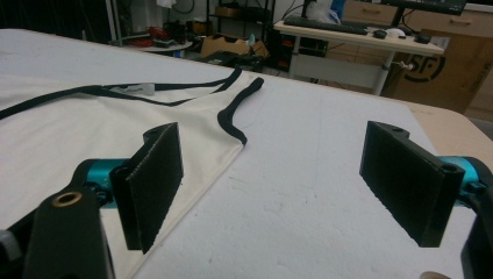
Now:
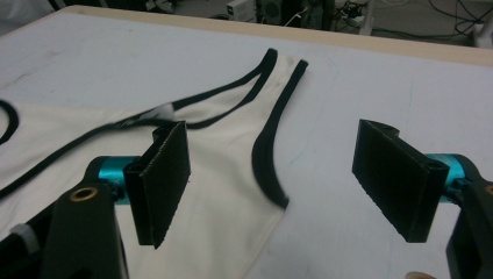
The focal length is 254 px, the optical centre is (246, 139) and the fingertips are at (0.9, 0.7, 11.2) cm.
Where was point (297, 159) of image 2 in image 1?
[249, 126]
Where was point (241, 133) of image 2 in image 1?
[207, 108]
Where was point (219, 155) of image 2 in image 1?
[191, 117]
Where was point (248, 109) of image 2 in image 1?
[214, 97]
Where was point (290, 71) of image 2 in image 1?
[250, 81]
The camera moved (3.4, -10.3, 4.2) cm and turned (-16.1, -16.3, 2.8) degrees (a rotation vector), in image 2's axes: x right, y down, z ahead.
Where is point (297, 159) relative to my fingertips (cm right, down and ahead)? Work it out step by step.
Match in image 1: (249, 126)
Lens distortion: small
Corrected for the turn = (249, 126) rotated by (16.1, 16.3, -2.8) degrees = (324, 46)
Disparity in y = 46 - 159 = -113 px
Pixels from centre = 46 - 139 = -93 px
Depth = (focal length * move down - pixels from centre * move ahead) / disparity = (254 * (-10.3) - (-93) * 4.2) / (-113) = (-2616.2 - (-390.6)) / (-113) = -2225.6 / (-113) = 19.7 cm
Right of the camera = (x - centre x) * depth / focal length = (297 - 246) * 19.7 / 254 = 4.0 cm
Down from the camera = (y - centre y) * depth / focal length = (159 - 139) * 19.7 / 254 = 1.6 cm
Offset = (right, down, depth) - fingertips = (4.0, 1.6, 19.7) - (0.9, 0.7, 11.2) = (3.1, 0.9, 8.5) cm
Is that point where the fingertips would close? no
